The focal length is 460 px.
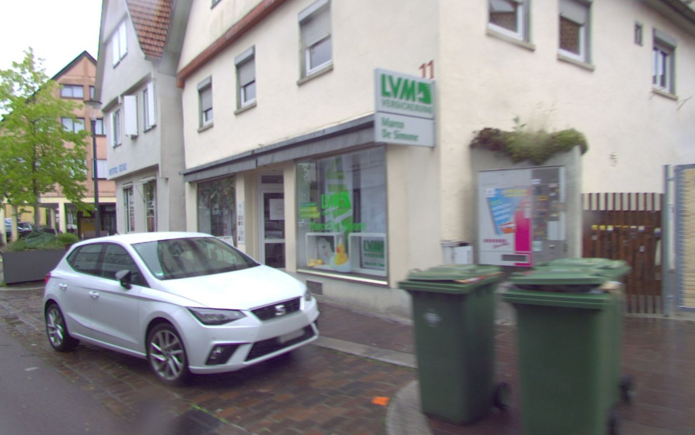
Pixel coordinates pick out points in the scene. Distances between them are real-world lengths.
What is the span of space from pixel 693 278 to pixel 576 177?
6.09ft

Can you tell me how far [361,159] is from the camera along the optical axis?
326 inches

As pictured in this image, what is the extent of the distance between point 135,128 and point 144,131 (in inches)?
33.4

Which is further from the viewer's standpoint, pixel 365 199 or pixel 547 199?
pixel 365 199

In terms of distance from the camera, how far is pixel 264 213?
11.1m

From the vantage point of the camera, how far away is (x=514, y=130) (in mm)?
6089

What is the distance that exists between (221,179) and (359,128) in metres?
6.17

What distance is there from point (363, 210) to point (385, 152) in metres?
1.13

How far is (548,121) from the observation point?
24.4ft

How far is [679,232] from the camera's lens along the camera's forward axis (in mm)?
5708

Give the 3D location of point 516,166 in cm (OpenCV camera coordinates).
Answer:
(221, -65, 604)

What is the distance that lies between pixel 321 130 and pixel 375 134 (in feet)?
4.28

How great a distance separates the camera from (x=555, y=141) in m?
5.78

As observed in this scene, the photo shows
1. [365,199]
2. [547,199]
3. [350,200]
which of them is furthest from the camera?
[365,199]

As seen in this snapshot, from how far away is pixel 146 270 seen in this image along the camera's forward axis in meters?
4.76

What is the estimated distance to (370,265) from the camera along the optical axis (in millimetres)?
8020

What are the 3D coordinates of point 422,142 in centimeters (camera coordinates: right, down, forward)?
(97, -93, 598)

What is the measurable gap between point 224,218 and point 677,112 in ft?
39.8

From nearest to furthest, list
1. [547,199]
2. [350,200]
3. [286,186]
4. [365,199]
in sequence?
[547,199], [350,200], [365,199], [286,186]

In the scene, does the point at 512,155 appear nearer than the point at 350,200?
Yes

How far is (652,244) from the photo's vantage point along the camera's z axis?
5.86 meters

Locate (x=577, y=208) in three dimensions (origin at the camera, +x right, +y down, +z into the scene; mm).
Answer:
(2824, -107, 5684)

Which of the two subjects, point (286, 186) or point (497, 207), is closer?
point (497, 207)
